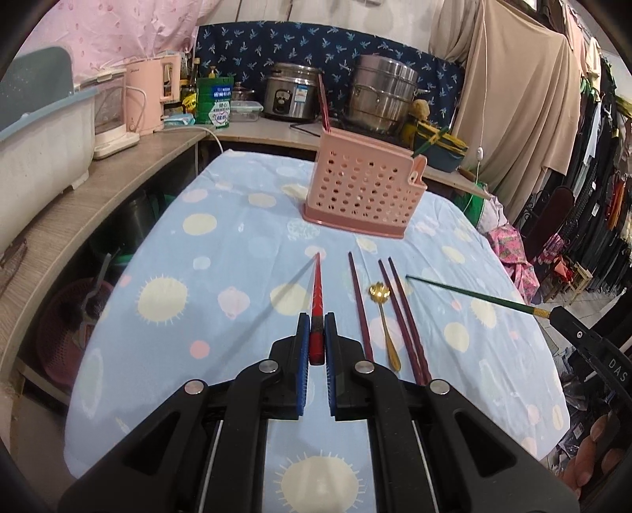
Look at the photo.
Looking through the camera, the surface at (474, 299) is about 0.332 m away.
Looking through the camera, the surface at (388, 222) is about 0.394 m away.
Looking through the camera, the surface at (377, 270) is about 0.334 m away.
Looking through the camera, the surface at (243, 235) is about 0.327 m away.
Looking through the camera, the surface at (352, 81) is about 0.777 m away.
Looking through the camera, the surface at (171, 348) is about 0.188 m away.
